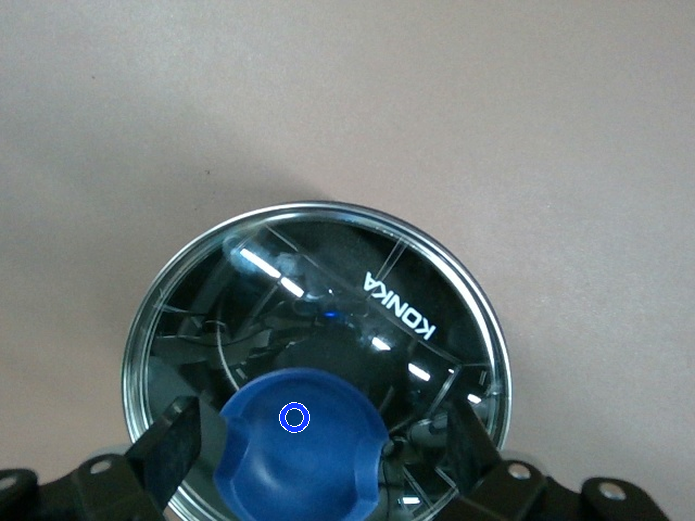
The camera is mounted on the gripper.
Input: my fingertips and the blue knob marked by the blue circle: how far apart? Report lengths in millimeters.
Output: 26mm
